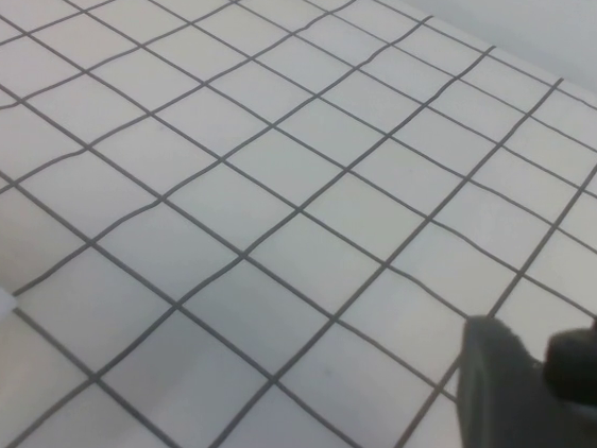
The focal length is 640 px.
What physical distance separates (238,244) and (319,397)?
0.082 m

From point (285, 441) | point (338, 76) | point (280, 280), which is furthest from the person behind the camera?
point (338, 76)

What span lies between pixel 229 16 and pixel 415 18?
0.438 ft

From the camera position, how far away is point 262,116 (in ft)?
1.168

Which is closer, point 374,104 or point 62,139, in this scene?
point 62,139

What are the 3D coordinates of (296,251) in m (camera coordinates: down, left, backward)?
(0.012, 0.001, -0.286)

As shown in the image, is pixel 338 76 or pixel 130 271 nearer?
pixel 130 271

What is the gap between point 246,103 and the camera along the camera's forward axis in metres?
0.362

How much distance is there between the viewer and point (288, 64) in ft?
1.305

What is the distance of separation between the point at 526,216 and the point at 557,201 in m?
0.024

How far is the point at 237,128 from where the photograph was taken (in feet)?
1.130

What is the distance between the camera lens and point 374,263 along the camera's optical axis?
28.8 cm

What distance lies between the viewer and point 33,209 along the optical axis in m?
0.282

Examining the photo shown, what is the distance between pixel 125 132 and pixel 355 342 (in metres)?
0.163

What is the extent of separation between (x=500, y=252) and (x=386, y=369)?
9.3 cm

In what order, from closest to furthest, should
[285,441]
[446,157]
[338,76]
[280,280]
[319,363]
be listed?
1. [285,441]
2. [319,363]
3. [280,280]
4. [446,157]
5. [338,76]

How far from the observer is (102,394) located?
223 millimetres

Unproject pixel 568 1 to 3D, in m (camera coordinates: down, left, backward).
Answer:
(-0.141, -0.171, -0.413)

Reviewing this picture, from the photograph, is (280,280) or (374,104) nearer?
(280,280)

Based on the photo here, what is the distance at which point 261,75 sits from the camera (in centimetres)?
38.5

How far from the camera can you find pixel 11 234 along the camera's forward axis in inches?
10.66

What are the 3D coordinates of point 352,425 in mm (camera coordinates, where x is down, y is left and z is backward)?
(72, -19, -229)
